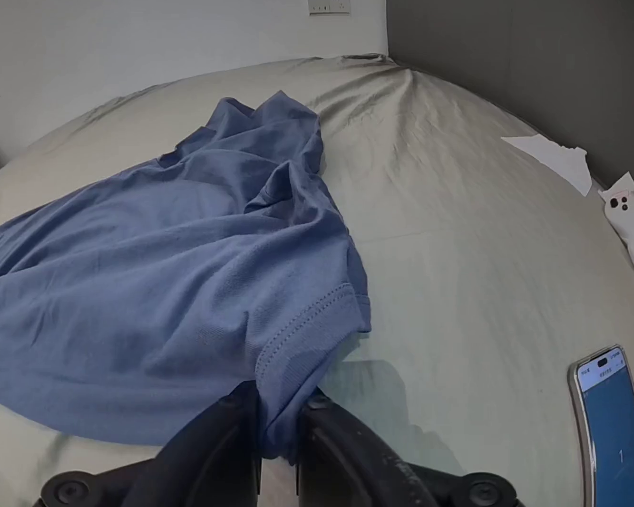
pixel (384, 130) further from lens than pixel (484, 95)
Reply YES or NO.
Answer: NO.
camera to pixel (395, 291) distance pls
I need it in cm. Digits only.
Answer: 16.6
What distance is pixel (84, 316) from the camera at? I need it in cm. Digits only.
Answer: 14.0
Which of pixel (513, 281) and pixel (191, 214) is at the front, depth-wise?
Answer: pixel (513, 281)
